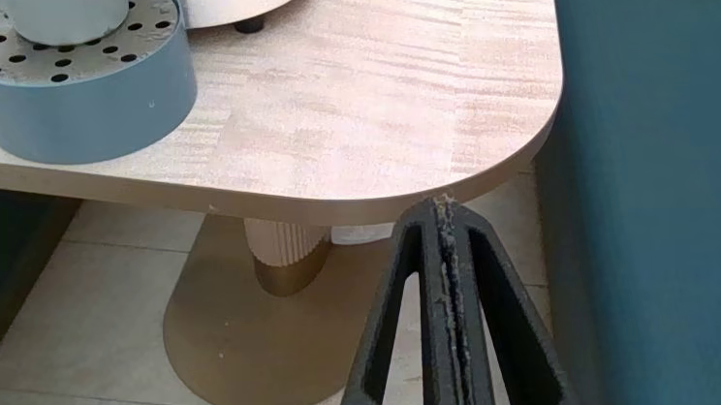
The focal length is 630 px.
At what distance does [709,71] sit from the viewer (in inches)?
35.93

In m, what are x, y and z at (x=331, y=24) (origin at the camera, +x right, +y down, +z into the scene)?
(-0.018, -0.113, 0.414)

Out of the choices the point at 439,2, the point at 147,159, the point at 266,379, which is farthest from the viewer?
the point at 266,379

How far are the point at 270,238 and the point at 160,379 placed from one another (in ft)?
0.94

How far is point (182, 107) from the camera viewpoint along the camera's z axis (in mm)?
360

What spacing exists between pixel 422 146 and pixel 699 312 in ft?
1.46

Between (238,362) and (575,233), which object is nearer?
(575,233)

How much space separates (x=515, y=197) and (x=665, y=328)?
27.49 inches

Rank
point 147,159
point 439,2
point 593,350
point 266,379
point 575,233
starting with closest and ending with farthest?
point 147,159 → point 439,2 → point 593,350 → point 575,233 → point 266,379

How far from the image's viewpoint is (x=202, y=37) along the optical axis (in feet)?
1.39

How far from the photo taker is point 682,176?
0.76 meters

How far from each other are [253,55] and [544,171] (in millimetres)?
736

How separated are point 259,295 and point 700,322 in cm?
72.5

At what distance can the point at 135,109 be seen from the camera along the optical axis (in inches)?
13.25

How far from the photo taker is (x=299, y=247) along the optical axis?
1066mm

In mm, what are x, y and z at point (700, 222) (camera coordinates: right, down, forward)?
(388, 23, 703)

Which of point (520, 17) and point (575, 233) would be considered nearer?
point (520, 17)

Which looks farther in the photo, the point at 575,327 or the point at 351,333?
the point at 351,333

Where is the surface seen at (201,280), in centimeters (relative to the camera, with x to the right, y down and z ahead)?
(-28.6, 14.2, 114.1)

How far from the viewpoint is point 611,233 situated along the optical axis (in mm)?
713

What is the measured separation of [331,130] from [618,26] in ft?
2.69

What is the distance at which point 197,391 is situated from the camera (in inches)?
38.92

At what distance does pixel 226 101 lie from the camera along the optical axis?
36.9 cm
